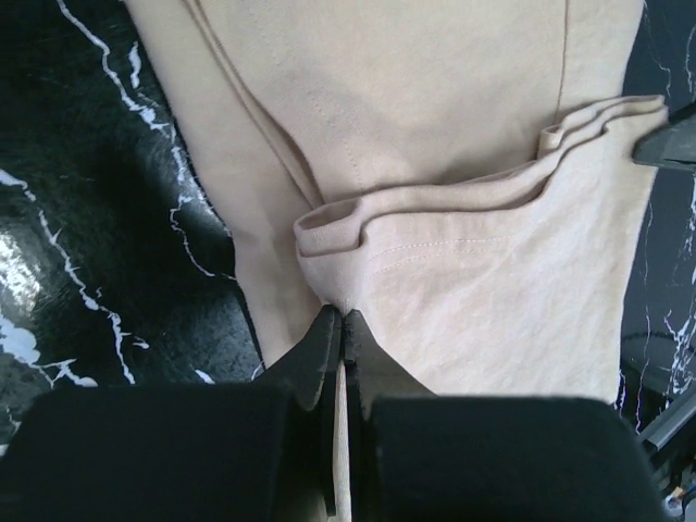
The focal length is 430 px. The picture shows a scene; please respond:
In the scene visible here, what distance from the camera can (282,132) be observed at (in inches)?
5.73

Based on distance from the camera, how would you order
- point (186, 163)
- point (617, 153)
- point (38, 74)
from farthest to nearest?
point (617, 153) > point (186, 163) > point (38, 74)

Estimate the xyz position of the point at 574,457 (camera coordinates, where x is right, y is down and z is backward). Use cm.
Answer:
(1.7, 1.4, -3.1)

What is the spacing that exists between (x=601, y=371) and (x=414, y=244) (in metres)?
0.207

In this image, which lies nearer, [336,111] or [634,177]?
[336,111]

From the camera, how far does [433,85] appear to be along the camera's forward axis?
17.3 cm

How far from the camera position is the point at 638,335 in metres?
0.339

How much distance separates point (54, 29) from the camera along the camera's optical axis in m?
0.115

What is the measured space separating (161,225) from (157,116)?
3.5 cm

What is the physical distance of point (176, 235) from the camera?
146 mm

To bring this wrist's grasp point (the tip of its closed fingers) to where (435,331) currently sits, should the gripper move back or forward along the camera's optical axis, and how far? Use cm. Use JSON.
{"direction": "forward", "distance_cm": 5.4}

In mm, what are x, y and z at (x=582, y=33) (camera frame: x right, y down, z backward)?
(110, -110, -199)

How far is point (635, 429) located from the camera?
1.279 ft

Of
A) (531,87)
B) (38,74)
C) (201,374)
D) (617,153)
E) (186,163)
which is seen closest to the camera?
(38,74)

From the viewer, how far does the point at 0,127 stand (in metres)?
0.116

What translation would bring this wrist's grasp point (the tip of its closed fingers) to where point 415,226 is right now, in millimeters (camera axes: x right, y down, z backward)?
(29, -35, -23)

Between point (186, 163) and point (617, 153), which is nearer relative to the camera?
point (186, 163)

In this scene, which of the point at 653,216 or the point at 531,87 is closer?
the point at 531,87

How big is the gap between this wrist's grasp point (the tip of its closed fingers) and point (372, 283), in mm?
27

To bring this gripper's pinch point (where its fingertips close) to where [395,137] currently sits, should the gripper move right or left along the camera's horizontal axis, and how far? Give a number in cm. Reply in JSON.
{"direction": "right", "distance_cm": 2.0}

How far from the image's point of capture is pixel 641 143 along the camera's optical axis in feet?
0.733

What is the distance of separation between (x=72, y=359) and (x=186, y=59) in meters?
0.104

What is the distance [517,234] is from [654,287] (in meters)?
0.206

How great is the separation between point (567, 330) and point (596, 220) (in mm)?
69

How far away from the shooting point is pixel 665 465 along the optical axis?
43.1cm

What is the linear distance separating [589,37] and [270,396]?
0.780ft

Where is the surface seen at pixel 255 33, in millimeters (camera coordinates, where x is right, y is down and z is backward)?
(-30, -74, -134)
